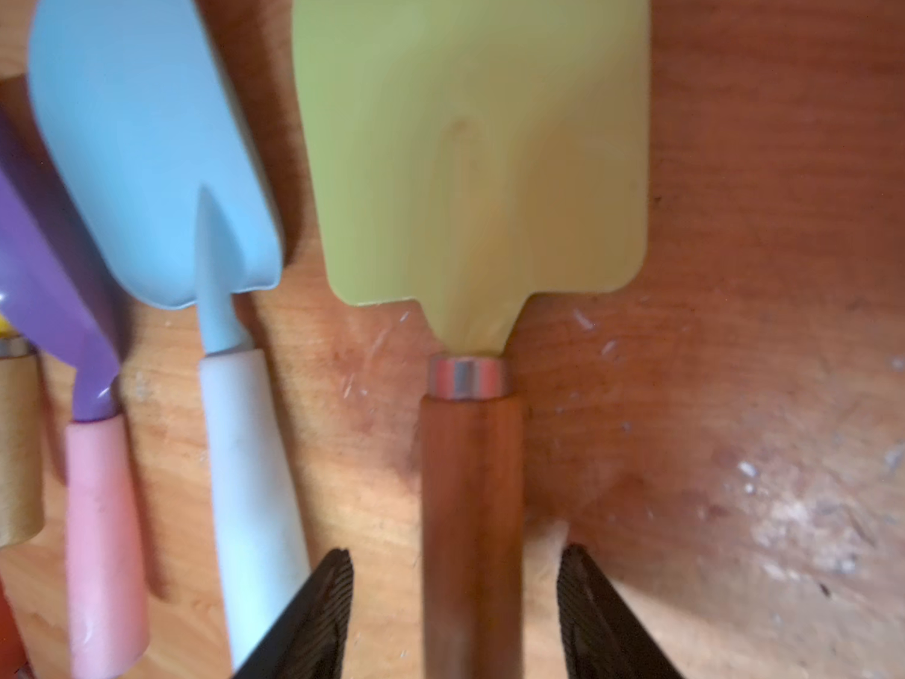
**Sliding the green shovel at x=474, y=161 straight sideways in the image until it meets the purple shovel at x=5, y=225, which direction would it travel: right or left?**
Left

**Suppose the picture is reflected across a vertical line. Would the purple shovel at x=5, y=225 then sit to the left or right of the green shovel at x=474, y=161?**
Right

